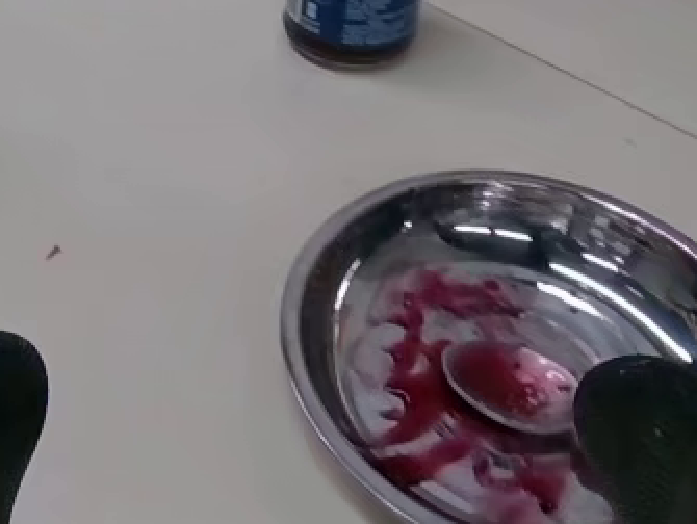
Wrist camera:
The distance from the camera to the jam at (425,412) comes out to 9.0 in.
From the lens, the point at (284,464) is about 8.6 in away.
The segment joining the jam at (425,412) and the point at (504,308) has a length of 2.0 in.
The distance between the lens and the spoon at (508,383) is 9.4 in.
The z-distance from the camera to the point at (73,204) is 10.9 in.
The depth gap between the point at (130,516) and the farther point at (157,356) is 1.4 in.
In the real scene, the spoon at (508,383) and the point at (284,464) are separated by 2.7 in, point to point.
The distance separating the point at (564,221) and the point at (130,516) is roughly 6.5 in.
